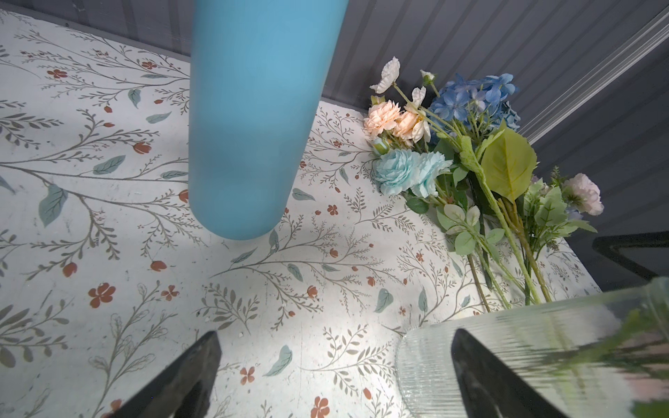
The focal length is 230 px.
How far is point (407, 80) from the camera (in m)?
0.504
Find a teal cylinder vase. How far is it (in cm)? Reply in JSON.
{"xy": [263, 44], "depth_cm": 11.1}
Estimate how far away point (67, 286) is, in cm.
17.8
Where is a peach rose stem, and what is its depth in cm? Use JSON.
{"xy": [470, 260], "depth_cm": 37.9}
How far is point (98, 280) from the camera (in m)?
0.187
